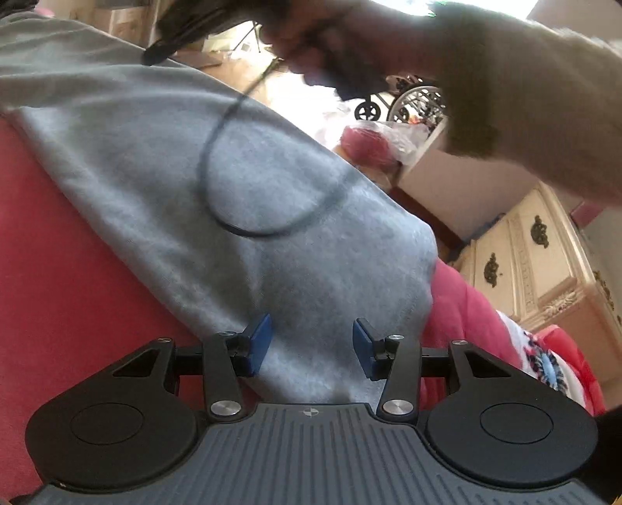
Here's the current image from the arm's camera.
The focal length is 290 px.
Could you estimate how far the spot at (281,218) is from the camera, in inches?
7.6 inches.
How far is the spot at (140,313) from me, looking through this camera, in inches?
5.0 inches.
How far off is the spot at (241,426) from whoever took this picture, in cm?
5.9 centimeters.
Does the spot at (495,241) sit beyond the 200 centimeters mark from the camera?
No.
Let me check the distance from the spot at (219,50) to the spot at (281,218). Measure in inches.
80.5 inches.
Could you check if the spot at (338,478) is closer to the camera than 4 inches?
Yes.
